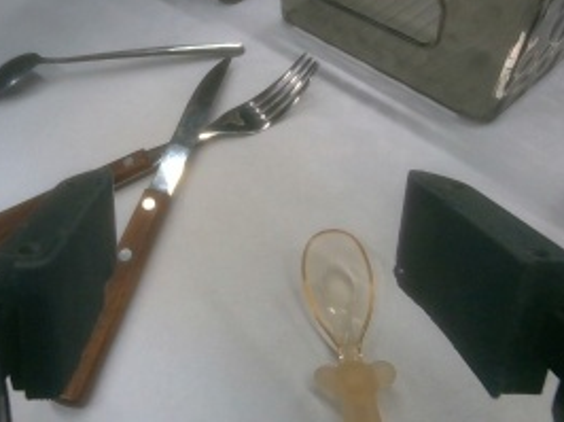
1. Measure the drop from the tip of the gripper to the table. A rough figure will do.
9 centimetres
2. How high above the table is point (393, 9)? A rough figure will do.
4 centimetres
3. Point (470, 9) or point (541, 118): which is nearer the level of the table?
point (541, 118)
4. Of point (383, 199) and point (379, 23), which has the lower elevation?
point (383, 199)
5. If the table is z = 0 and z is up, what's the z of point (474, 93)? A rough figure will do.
2 centimetres
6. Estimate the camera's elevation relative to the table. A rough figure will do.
18 centimetres
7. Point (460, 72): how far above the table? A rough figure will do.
3 centimetres
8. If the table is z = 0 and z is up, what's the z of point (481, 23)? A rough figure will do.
6 centimetres
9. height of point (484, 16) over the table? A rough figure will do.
6 centimetres
